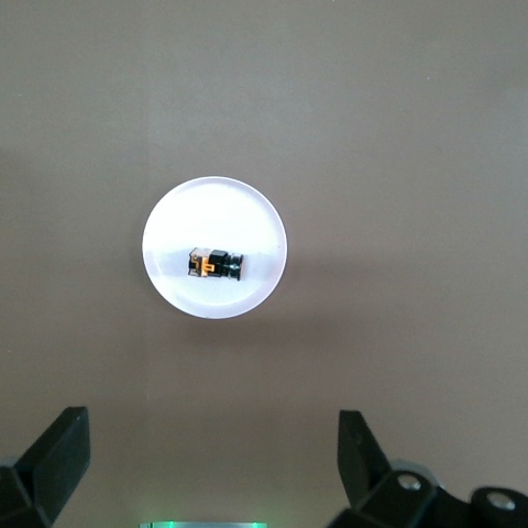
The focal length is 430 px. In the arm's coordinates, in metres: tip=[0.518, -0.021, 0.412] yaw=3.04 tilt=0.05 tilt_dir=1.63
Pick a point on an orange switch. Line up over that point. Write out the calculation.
Orange switch: pixel (213, 264)
Where the gripper would land: (231, 264)
Error right in the image ≈ -0.022 m
Error up in the image ≈ 0.001 m
Image right, in the arm's axes = (cos(yaw), sin(yaw)) = (cos(3.04), sin(3.04)) = (-0.995, 0.101)
Image up, in the arm's axes = (-sin(yaw), cos(yaw)) = (-0.101, -0.995)
Move = error right × image right + error up × image up = -0.022 × (-0.995, 0.101) + 0.001 × (-0.101, -0.995) = (0.022, -0.003) m
Target = tip + move = (0.518, -0.021) + (0.022, -0.003) = (0.540, -0.024) m
Length of the move = √(0.022² + (-0.003)²) = 0.022 m
Lined up already (within 0.02 m)? 0.022 ≥ 0.02, so no
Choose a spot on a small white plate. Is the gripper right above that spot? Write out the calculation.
Small white plate: pixel (221, 215)
Where the gripper would land: (231, 264)
Error right in the image ≈ -0.013 m
Error up in the image ≈ 0.060 m
Image right, in the arm's axes = (cos(yaw), sin(yaw)) = (cos(3.04), sin(3.04)) = (-0.995, 0.101)
Image up, in the arm's axes = (-sin(yaw), cos(yaw)) = (-0.101, -0.995)
Move = error right × image right + error up × image up = -0.013 × (-0.995, 0.101) + 0.060 × (-0.101, -0.995) = (0.007, -0.061) m
Target = tip + move = (0.518, -0.021) + (0.007, -0.061) = (0.525, -0.082) m
Length of the move = √(0.007² + (-0.061)²) = 0.061 m
Lined up (within 0.02 m)? 0.061 ≥ 0.02, so no
